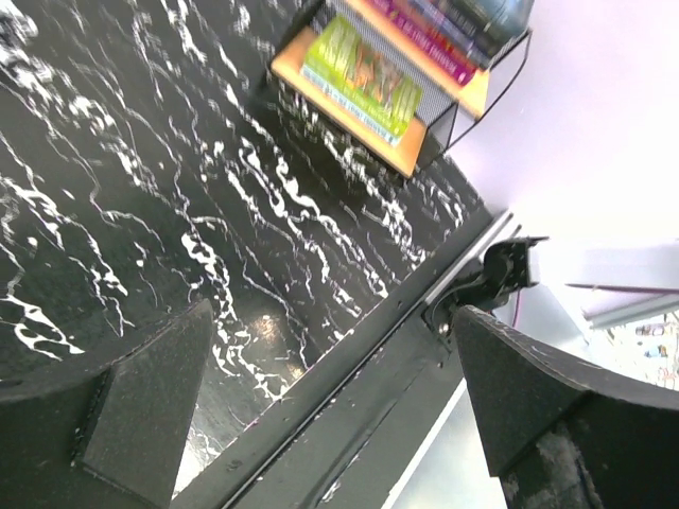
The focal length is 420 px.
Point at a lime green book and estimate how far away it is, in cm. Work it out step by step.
Location: (354, 69)
Edges: (316, 39), (412, 116)
Size in the image = √((412 − 316)² + (116 − 39)²) = 123 px
Real size ≈ 19.6 cm
Depth = focal length × real size / size in the image = 420 × 19.6 / 123 = 66.9 cm
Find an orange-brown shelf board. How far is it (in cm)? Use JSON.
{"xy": [286, 66], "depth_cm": 64.8}
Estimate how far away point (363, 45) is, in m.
0.70
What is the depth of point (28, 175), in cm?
39.1
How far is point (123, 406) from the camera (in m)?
0.09
